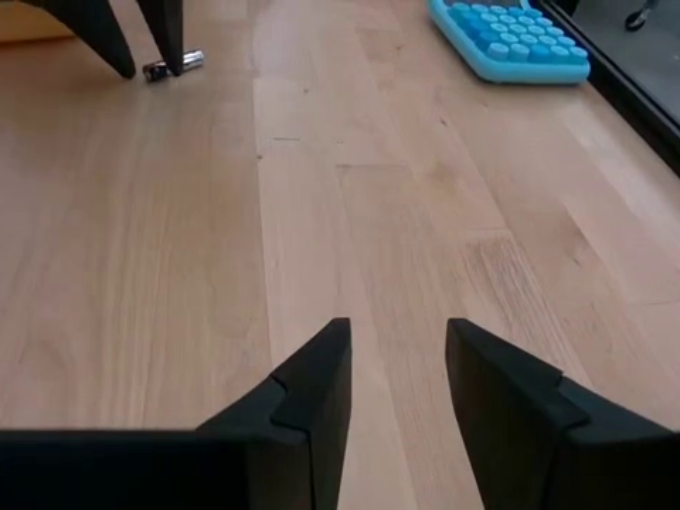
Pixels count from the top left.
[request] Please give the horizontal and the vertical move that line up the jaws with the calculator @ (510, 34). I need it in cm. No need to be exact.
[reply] 12 centimeters right, 10 centimeters up
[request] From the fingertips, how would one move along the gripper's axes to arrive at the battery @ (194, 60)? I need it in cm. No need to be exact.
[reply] 12 centimeters left, 7 centimeters up, 25 centimeters forward
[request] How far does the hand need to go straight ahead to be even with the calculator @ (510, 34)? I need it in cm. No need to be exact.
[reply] 33 centimeters
